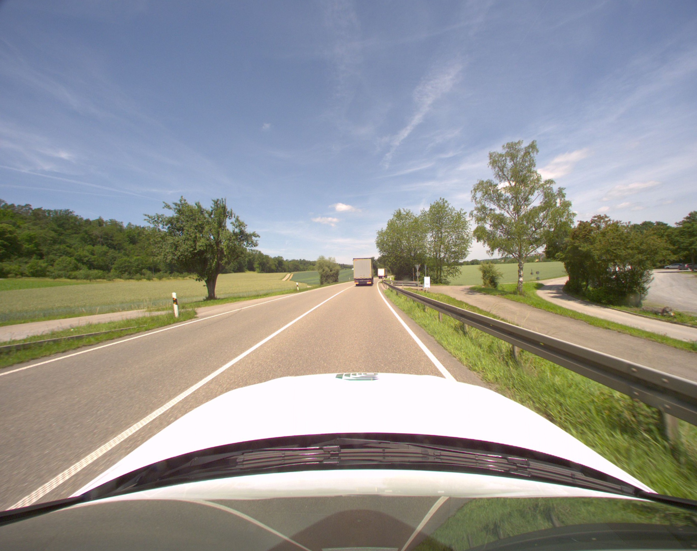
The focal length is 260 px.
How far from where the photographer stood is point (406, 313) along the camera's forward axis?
34.2 feet

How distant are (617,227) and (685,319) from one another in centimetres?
971

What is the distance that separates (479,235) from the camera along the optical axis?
26066 millimetres

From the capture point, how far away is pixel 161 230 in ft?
87.3

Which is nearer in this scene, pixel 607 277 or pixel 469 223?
pixel 607 277

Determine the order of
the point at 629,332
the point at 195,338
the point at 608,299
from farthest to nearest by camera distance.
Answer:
the point at 608,299 → the point at 629,332 → the point at 195,338

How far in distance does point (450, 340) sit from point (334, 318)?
4.67 m

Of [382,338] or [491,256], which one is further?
[491,256]

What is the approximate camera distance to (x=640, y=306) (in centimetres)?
2326

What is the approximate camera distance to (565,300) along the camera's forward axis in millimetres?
30789

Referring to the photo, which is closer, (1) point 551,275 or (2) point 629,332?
(2) point 629,332

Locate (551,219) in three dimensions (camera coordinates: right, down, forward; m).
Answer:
(18.12, -4.88, 23.80)

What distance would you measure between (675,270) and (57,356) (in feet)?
345

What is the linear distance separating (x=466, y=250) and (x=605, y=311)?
2304 cm

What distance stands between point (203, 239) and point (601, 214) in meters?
43.0

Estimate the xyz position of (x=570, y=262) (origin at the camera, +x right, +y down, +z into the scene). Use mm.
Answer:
(29878, -1607, 35851)

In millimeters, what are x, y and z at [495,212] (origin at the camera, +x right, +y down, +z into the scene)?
(15954, -6800, 29192)

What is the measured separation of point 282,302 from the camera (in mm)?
16492

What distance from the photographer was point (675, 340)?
12297 mm

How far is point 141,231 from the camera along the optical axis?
87.9 feet

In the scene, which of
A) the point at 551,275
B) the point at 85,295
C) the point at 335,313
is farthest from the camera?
the point at 551,275

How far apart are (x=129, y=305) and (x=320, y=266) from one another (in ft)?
167

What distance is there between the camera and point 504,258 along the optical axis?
26.9 meters
